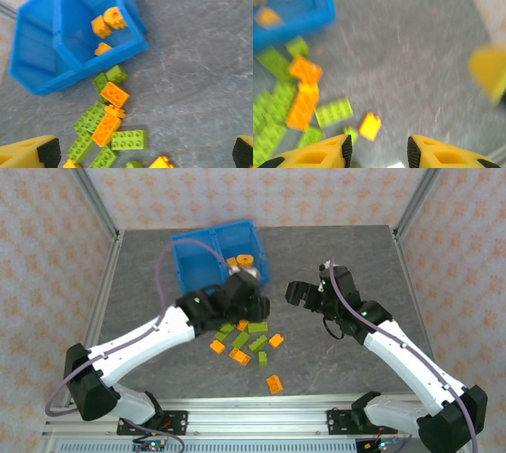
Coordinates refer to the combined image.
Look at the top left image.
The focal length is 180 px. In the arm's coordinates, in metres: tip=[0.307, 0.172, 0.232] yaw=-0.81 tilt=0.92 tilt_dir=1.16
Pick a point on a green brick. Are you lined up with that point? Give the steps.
Green brick: at (129, 139)
Spot straight below the gripper: (209, 144)
Error right in the picture ≈ -0.132 m
Error up in the picture ≈ 0.007 m
Picture right, in the arm's axes = (cos(yaw), sin(yaw)) = (cos(-0.81), sin(-0.81)) = (0.689, -0.724)
Picture up, in the arm's axes = (-sin(yaw), cos(yaw)) = (0.724, 0.689)
Move = error right × picture right + error up × picture up = -0.132 × (0.689, -0.724) + 0.007 × (0.724, 0.689) = (-0.086, 0.100) m
New position = tip + move = (0.307, 0.172) + (-0.086, 0.100) = (0.221, 0.272) m
Distance to move = √((-0.086)² + 0.100²) = 0.132 m
Lined up (within 0.02 m)? 0.132 ≥ 0.02, so no
